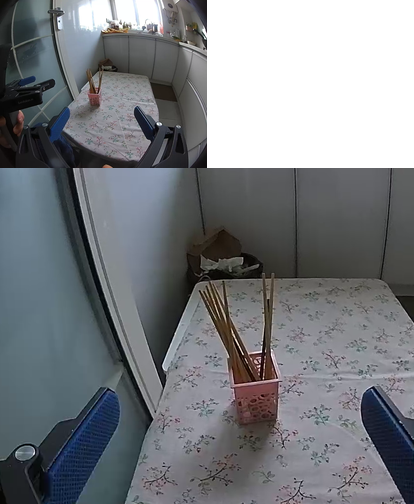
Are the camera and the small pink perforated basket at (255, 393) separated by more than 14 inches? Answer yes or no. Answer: yes
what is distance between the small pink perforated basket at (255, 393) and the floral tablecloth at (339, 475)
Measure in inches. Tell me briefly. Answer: Close to 7.3 inches.
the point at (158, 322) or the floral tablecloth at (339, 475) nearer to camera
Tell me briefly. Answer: The floral tablecloth at (339, 475).
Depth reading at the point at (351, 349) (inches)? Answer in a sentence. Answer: That's 23.6 inches.
